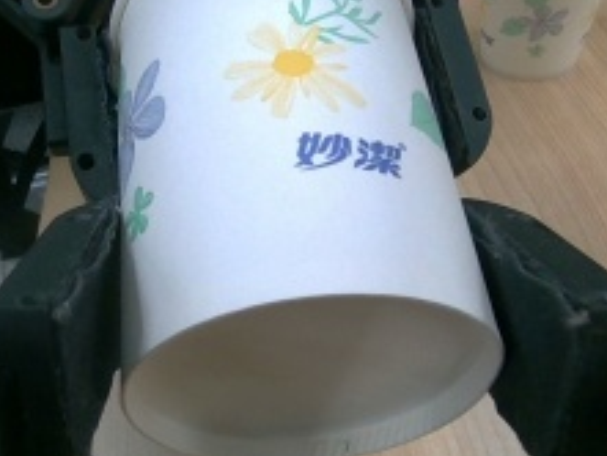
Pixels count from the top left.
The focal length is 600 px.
**camera to the point at <45, 438> longer than camera to the point at <405, 432>? Return JSON.**
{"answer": false}

**Depth check: which is nearer the camera, the point at <270, 221> or the point at <597, 56>? Return JSON.**
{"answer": "point at <270, 221>"}

**How much distance separates the camera from the point at <350, 111> (m)? Return JSON.**
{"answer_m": 0.078}

**Guess how far the point at <149, 193> is from the lens. I need it in m. Return JSON.**
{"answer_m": 0.079}

**how far between the point at <405, 432> and the point at <350, 111>
I need it in m. Return JSON.**
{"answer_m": 0.048}

**How far into the scene is the point at <113, 287>, counting from the camera (m)? Return JSON.**
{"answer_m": 0.080}

**Straight-line distance, the point at <270, 221> to the point at <597, 56> (m)? Return JSON.**
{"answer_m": 0.346}

